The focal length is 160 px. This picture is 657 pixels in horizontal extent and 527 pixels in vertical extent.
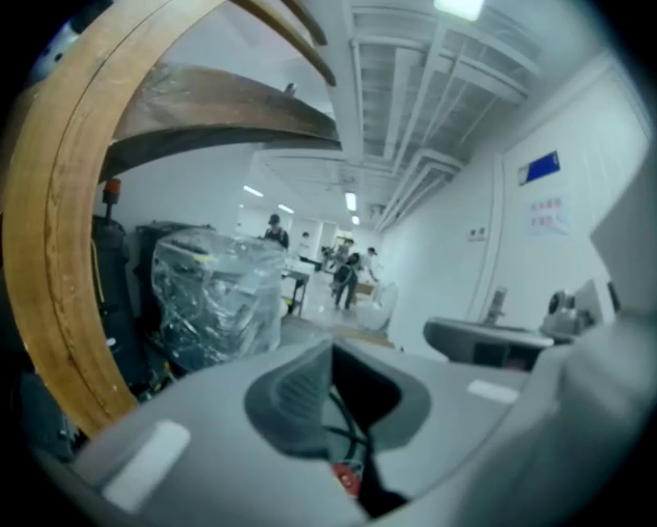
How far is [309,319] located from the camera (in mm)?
2484

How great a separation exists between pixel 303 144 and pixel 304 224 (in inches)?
101.36

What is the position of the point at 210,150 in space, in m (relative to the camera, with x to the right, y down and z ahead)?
(-1.304, -1.248, 1.275)

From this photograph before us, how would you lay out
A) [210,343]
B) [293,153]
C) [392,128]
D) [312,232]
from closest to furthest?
1. [210,343]
2. [392,128]
3. [293,153]
4. [312,232]

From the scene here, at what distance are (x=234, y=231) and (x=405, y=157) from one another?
2554 millimetres

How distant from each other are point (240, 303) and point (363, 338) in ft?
6.907

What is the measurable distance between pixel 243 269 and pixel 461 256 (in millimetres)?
1529

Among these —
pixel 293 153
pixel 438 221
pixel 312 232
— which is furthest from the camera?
pixel 312 232

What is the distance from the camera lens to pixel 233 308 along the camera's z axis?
0.615 m

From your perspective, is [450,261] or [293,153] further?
[293,153]

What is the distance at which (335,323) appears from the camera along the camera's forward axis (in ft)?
8.634

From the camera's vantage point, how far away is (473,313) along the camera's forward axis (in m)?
0.781

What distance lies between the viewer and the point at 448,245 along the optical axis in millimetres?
1326

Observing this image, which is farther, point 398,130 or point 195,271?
point 398,130

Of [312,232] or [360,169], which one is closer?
[360,169]

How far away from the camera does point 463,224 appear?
109.2 cm

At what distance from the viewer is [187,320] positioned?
21.00 inches

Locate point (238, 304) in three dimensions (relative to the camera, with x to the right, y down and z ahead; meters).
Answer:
(-0.398, 0.182, 0.632)

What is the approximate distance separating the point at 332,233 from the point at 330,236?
81mm

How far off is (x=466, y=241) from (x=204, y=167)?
2.633 meters

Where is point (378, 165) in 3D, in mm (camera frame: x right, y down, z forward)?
(686, -1343, 1889)

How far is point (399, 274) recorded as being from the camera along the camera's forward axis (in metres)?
2.874

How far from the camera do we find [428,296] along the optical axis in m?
1.521
